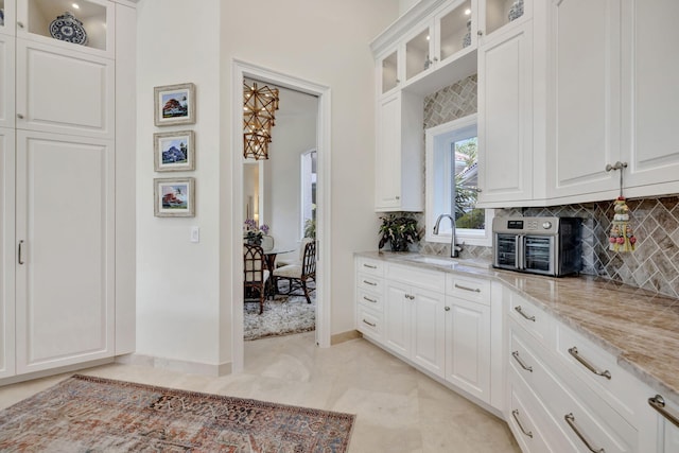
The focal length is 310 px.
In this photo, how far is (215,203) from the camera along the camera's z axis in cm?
240

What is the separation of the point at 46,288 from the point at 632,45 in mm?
3728

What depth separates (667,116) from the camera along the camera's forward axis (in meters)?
1.04

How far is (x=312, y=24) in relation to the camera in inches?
115

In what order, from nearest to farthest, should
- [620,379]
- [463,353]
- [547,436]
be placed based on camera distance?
1. [620,379]
2. [547,436]
3. [463,353]

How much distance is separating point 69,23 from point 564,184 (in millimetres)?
3749

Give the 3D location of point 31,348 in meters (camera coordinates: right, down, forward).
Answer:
(-2.30, 0.91, 2.30)

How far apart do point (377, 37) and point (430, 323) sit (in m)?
2.81

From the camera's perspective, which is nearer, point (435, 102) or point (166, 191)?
point (166, 191)

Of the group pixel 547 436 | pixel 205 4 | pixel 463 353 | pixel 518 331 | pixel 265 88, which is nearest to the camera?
pixel 547 436

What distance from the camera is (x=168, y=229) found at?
2.52 metres

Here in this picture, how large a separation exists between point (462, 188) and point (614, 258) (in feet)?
4.64

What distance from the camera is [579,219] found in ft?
6.28

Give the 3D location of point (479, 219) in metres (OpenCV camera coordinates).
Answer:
(1.25, -0.07, 2.75)

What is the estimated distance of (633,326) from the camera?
0.99 meters

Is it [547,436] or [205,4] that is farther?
[205,4]

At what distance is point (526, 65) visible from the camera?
191 centimetres

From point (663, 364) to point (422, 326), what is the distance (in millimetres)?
1728

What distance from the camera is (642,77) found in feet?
3.71

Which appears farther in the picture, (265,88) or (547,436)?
(265,88)

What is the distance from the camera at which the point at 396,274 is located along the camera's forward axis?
2666mm

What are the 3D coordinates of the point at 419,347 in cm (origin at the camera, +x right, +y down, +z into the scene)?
(63, 95, 241)

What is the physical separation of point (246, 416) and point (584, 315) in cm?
189
